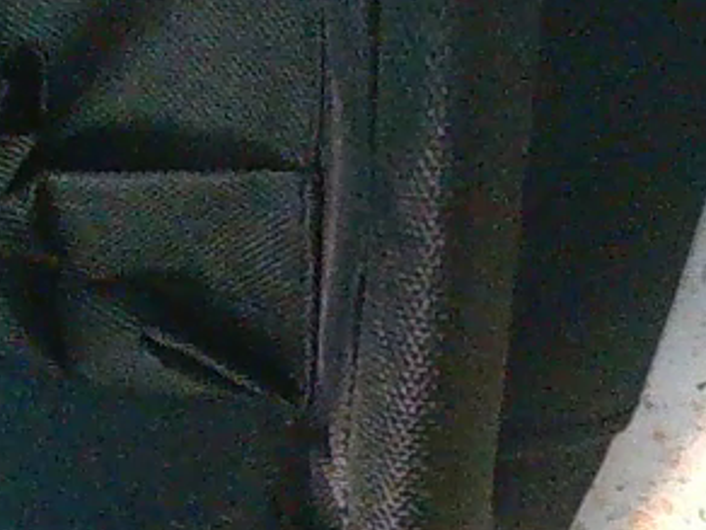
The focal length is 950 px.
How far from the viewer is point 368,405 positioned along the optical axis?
0.099 meters

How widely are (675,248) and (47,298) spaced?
11.1cm

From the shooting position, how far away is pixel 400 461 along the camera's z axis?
0.096 m

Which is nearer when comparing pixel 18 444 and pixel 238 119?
pixel 238 119

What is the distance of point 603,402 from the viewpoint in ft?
0.473

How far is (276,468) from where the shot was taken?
0.162 m

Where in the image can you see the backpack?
(107, 90)

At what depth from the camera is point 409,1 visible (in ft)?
0.279

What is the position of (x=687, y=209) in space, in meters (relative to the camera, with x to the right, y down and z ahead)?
(0.049, -0.008, 0.138)

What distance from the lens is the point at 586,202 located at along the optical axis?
0.432ft

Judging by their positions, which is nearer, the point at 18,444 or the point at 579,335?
the point at 579,335

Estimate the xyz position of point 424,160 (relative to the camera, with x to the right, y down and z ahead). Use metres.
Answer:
(0.007, -0.010, 0.088)

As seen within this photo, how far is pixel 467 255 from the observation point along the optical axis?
91 millimetres

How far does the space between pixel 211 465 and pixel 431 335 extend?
8.9 cm

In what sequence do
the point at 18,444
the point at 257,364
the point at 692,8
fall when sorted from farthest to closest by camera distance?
the point at 18,444
the point at 257,364
the point at 692,8

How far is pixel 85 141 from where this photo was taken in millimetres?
160

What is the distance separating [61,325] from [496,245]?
111 millimetres

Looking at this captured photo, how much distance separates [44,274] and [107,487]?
42 mm
